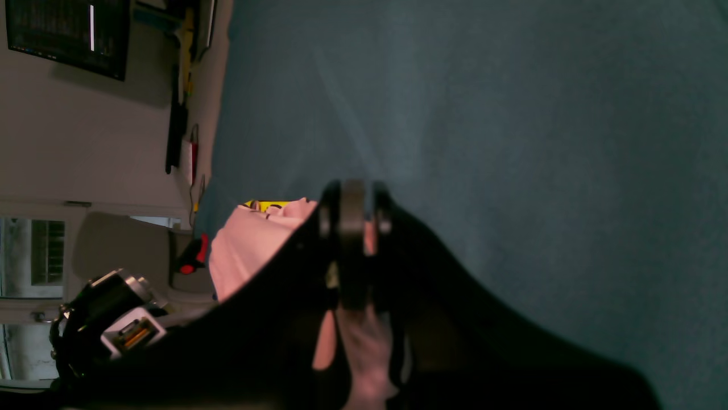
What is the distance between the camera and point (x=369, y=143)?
0.18 m

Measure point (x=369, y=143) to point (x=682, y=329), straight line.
0.15 m

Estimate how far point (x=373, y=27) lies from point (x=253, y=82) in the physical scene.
0.23 m

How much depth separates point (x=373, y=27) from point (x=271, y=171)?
0.12 m

